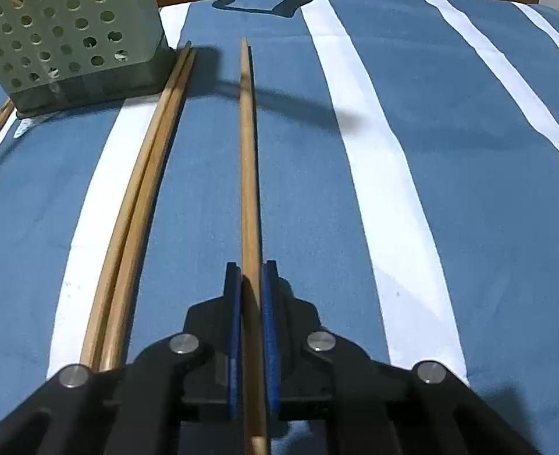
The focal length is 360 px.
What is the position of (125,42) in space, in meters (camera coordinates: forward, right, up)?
(0.178, -0.091, 0.109)

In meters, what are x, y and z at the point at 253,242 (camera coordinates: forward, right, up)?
(0.141, -0.010, -0.006)

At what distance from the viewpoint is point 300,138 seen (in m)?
0.18

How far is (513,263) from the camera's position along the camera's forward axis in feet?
0.43

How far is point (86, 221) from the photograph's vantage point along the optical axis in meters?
0.16

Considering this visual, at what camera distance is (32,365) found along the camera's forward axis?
0.12 metres

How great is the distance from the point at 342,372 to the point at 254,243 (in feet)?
0.25

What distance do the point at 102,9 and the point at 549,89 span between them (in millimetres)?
312

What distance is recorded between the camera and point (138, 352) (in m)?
0.12

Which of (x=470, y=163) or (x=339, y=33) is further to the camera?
(x=339, y=33)

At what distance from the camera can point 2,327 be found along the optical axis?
0.12 meters

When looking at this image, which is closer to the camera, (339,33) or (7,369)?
(7,369)

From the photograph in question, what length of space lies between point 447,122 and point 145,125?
17.4 cm

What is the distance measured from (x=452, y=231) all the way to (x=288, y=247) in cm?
7.1

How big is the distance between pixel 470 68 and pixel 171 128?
20.8cm

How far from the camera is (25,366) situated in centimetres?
11.5

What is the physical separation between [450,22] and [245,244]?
0.27 metres

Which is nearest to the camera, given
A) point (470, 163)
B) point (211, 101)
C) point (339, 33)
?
point (470, 163)

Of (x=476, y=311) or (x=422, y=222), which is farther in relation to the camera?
(x=422, y=222)

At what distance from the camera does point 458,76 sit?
8.11 inches

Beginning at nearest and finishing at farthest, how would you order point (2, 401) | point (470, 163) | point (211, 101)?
1. point (2, 401)
2. point (470, 163)
3. point (211, 101)

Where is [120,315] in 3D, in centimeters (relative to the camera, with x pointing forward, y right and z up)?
(12.6, -6.0, -3.5)

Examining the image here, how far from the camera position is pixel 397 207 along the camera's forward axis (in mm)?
151
